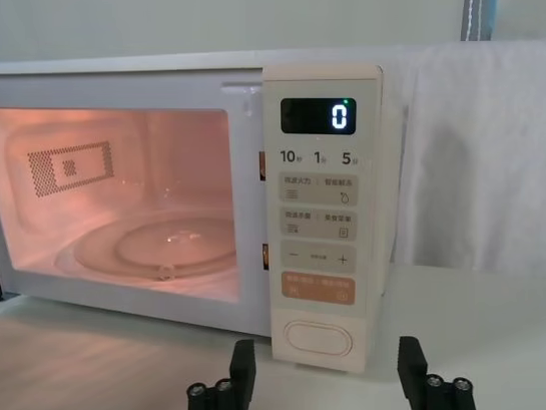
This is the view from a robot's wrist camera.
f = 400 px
1. distance camera the button at <310, 337>
0.330 m
2. What is the longest measurement of the button at <310, 337>?
0.057 m
